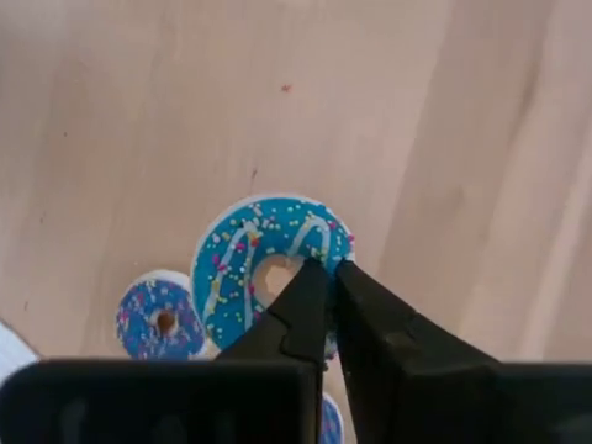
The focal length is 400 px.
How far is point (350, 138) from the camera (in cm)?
20.5
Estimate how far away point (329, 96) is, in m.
0.205
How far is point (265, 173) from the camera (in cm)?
20.6
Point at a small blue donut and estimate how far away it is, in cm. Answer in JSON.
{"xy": [287, 226], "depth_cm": 10.9}
